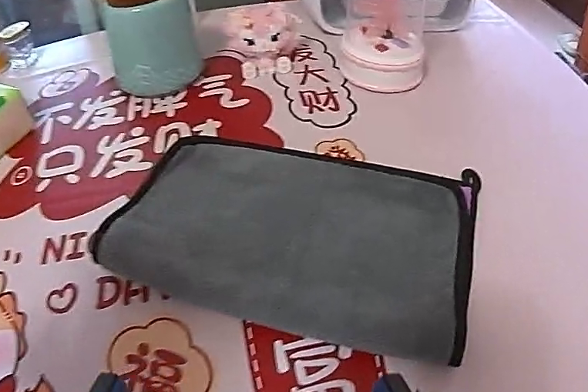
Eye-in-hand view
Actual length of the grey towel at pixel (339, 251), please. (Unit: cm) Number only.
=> 30.3
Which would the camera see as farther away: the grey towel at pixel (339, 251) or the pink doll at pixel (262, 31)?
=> pink doll
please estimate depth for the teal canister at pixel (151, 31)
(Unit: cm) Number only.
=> 47.8
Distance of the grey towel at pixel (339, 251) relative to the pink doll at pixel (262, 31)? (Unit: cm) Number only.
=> 30.5
